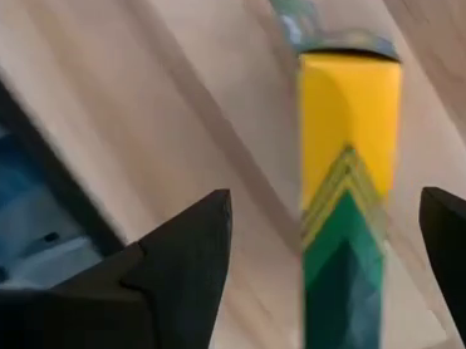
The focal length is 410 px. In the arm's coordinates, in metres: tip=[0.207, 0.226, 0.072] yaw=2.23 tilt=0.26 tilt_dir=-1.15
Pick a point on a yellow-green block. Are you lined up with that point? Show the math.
Yellow-green block: at (348, 147)
Going straight down, the gripper lands at: (335, 196)
Gap right in the image ≈ 0.004 m
Gap up in the image ≈ 0.015 m
Image right, in the arm's axes = (cos(yaw), sin(yaw)) = (cos(2.23), sin(2.23)) = (-0.612, 0.790)
Image up, in the arm's axes = (-sin(yaw), cos(yaw)) = (-0.790, -0.612)
Move = gap right × image right + gap up × image up = 0.004 × (-0.612, 0.790) + 0.015 × (-0.790, -0.612) = (-0.014, -0.006) m
Goal = tip + move = (0.207, 0.226) + (-0.014, -0.006) = (0.193, 0.220) m
Distance to move = √((-0.014)² + (-0.006)²) = 0.015 m
Lined up (within 0.02 m)? 0.015 < 0.02, so yes
